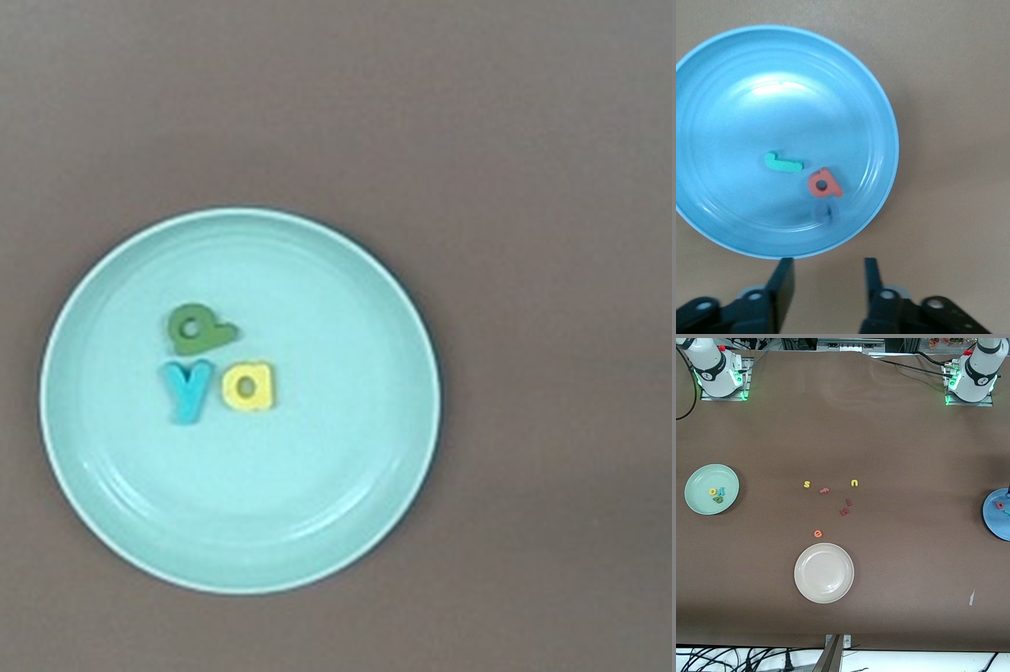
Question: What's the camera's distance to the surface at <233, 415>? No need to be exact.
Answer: 58 cm or so.

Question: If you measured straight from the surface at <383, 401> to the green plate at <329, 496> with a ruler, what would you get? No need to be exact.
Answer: Close to 6 cm.

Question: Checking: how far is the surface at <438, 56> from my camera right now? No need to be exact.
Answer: Approximately 55 cm.

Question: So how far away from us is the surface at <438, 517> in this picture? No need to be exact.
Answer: 60 cm.

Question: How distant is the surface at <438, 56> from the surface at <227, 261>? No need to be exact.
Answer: roughly 15 cm

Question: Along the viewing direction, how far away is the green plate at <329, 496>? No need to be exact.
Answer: Roughly 59 cm from the viewpoint.

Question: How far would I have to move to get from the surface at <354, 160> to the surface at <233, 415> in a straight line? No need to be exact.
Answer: Just about 14 cm.

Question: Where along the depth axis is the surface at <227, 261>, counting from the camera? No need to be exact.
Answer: I'd estimate 56 cm.

